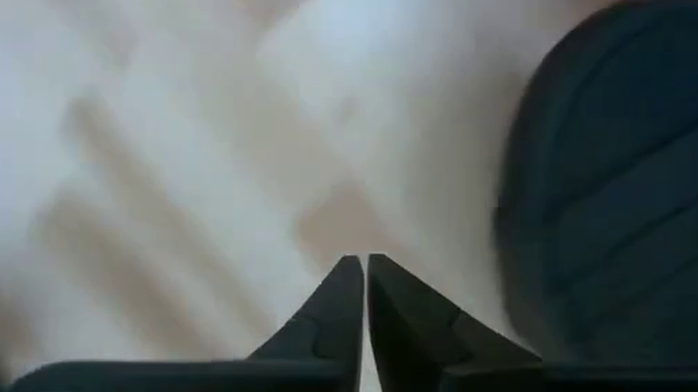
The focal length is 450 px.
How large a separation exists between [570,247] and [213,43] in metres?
0.159

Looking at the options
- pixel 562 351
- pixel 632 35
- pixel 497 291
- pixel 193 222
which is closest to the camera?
pixel 632 35

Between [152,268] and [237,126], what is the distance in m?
0.075

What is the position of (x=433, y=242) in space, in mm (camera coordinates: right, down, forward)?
(41, 22, 221)

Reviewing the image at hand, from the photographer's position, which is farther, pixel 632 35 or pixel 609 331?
pixel 609 331

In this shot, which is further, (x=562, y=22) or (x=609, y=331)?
(x=562, y=22)

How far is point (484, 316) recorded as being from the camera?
23.2 cm

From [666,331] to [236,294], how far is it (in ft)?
0.567

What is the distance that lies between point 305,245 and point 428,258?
6.1cm

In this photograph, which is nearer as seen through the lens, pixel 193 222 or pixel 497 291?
pixel 193 222

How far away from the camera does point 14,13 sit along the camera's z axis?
0.172 m

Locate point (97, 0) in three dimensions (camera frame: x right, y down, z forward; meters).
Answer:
(-0.104, -0.081, 0.177)

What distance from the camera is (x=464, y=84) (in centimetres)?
21.2

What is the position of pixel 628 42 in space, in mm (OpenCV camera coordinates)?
(85, -47, 141)

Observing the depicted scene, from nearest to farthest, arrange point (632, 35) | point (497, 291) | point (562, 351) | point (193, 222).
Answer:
1. point (632, 35)
2. point (562, 351)
3. point (193, 222)
4. point (497, 291)

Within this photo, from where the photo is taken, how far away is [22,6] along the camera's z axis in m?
0.172

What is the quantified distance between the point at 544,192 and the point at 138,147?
0.525ft

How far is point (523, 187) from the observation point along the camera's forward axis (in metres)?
0.143

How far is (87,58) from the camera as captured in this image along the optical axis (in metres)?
0.179

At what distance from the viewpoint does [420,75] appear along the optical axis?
207mm

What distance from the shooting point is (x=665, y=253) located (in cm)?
16.1

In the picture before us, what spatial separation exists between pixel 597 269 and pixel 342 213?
0.342 feet

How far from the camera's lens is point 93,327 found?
0.642 ft
